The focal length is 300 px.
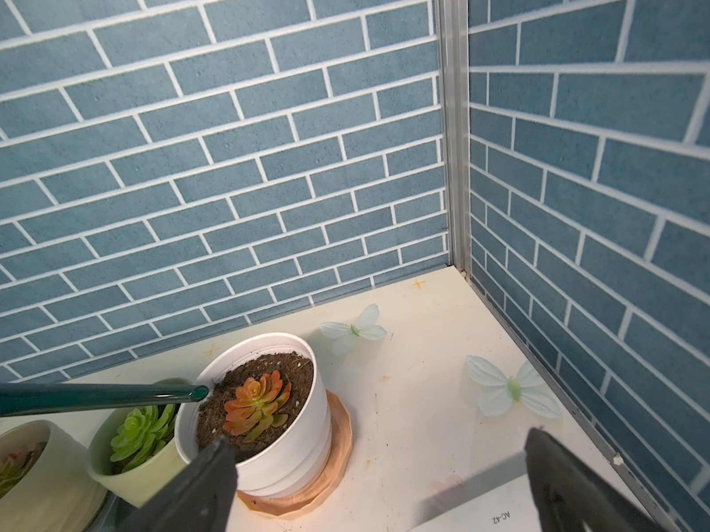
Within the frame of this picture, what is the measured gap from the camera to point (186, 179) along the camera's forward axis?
454mm

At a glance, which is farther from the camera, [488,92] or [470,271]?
[470,271]

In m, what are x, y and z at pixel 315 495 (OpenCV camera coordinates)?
(-0.040, 0.220, 0.302)

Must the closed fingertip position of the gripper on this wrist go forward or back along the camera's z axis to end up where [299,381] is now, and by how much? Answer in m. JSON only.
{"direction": "forward", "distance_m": 0.208}

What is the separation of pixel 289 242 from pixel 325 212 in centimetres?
8.1

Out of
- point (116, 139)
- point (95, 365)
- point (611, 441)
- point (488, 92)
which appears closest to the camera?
point (611, 441)

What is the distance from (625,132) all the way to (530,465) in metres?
0.251

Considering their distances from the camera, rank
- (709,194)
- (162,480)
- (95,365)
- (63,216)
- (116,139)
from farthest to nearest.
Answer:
(95,365)
(63,216)
(116,139)
(162,480)
(709,194)

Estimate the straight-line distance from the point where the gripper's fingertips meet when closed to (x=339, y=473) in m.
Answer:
0.268

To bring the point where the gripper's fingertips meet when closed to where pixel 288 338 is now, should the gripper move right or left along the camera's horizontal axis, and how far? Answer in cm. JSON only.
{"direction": "left", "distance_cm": 7.7}

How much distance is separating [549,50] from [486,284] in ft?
1.128

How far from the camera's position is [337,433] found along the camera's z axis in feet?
1.128

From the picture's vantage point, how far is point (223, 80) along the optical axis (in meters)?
0.406

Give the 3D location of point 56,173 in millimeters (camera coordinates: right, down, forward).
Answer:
(-394, -114, 425)

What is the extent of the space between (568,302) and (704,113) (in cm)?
20.3

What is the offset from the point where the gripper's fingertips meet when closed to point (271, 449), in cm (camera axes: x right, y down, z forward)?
(-7.2, 8.3, 14.4)

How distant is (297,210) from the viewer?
0.504 m

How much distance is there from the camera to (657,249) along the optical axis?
0.211 meters

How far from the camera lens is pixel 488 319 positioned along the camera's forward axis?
0.438 m

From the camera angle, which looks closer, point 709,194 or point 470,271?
point 709,194

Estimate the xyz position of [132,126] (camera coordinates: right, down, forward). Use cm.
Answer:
(-28.8, -16.9, 41.4)

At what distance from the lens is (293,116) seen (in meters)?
0.439

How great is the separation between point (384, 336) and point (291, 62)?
14.95 inches

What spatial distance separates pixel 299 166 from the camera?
47.1 centimetres

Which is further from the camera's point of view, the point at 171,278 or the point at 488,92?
the point at 171,278

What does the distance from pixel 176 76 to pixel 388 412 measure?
0.473 metres

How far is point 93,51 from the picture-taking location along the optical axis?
1.230ft
